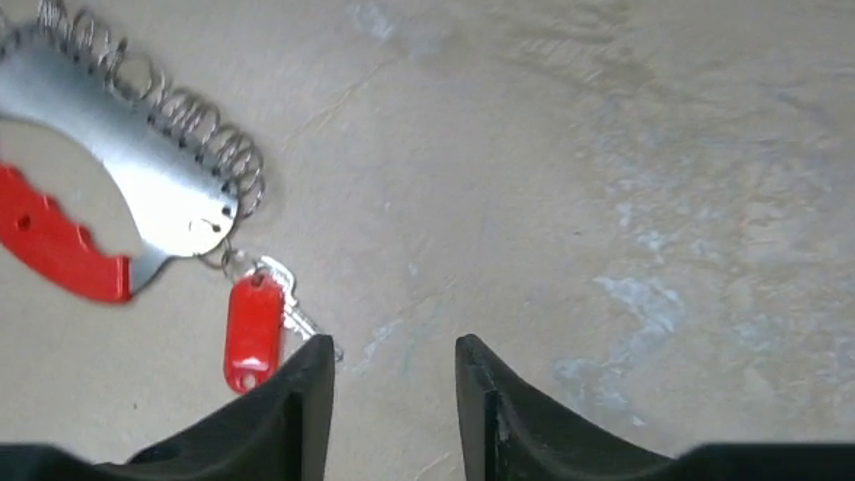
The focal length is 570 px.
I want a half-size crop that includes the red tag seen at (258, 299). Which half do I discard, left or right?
right
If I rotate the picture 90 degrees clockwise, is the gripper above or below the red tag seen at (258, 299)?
below
